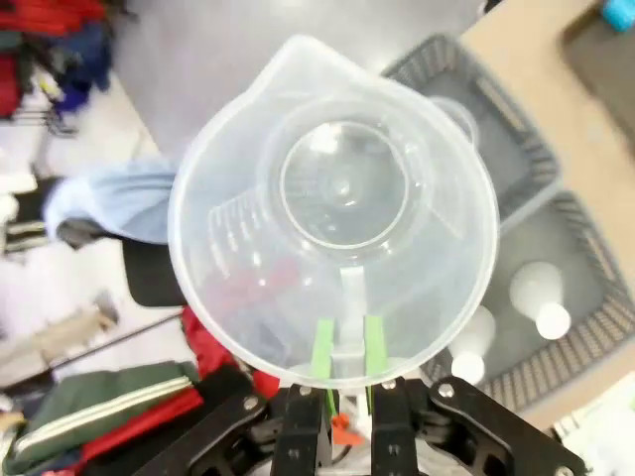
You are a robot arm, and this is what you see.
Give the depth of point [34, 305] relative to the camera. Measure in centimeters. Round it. 315 cm, roughly.
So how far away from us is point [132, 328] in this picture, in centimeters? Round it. Estimated at 230 cm.
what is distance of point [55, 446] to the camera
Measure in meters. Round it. Roughly 0.72 m from the viewpoint.
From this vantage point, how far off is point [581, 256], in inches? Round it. Looks like 17 in.
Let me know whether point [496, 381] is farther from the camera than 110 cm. no
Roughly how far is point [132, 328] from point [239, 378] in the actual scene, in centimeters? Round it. About 132 cm, straight-line.
